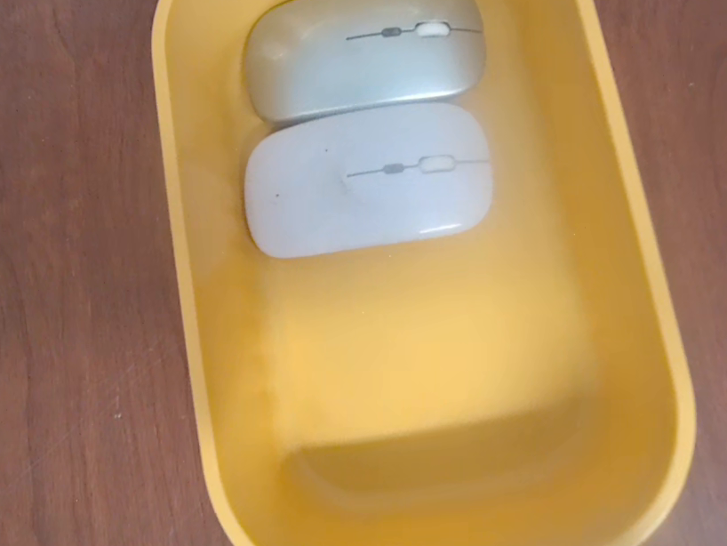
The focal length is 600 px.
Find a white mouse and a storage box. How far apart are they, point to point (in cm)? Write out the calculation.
White mouse: pixel (363, 179), depth ≈ 25.8 cm
Storage box: pixel (446, 393), depth ≈ 26.5 cm
Offset in the image plane ≈ 9.6 cm
Depth offset = 26.5 - 25.8 = 0.7 cm
Total distance = √(offset in the image plane² + depth offset²) = √(9.6² + 0.7²) = 9.6 cm
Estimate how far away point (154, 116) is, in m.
0.309
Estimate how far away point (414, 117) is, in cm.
26.2
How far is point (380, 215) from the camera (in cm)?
25.7
